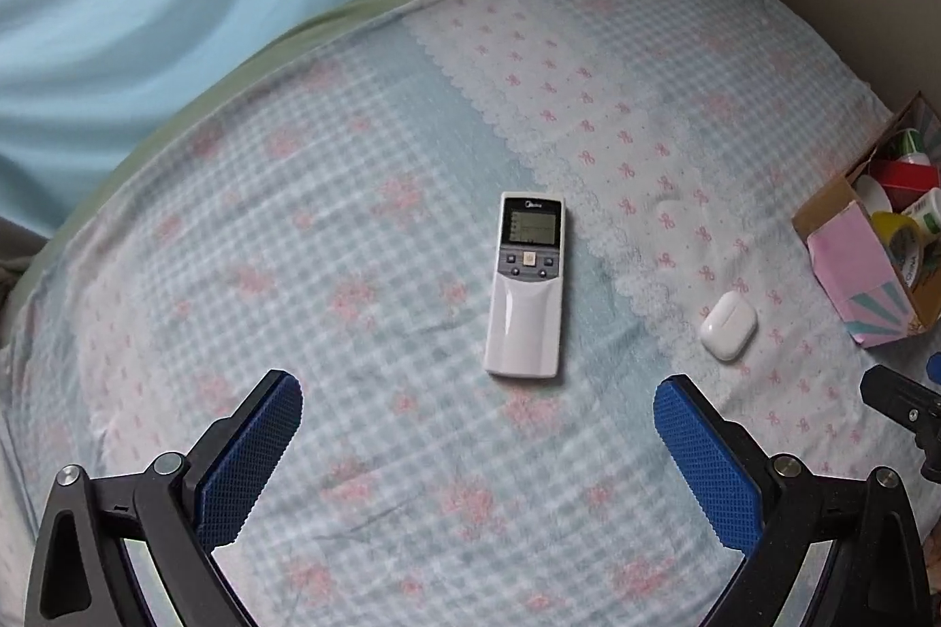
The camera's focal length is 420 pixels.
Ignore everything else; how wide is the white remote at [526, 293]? 5.4 centimetres
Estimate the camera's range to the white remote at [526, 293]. 32.7 centimetres
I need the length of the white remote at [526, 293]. 15.2 centimetres
